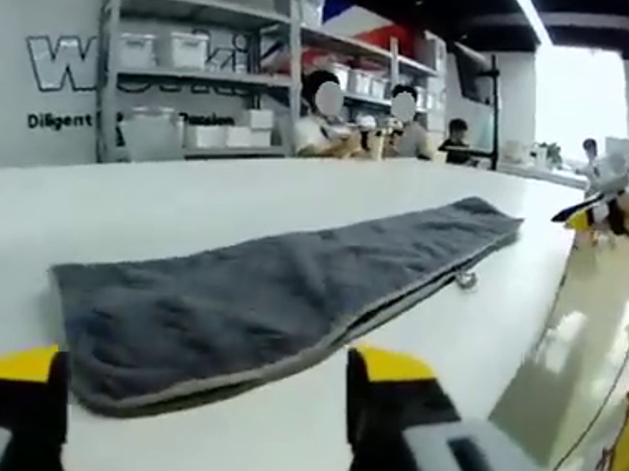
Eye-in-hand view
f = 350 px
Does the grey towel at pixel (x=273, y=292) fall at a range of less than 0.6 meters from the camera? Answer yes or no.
yes
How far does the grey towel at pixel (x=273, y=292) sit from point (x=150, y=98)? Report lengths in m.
approximately 2.79 meters
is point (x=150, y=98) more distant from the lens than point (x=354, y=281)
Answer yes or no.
yes
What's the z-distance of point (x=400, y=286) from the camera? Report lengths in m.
approximately 0.31 meters
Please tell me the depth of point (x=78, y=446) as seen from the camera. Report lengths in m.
approximately 0.11 meters
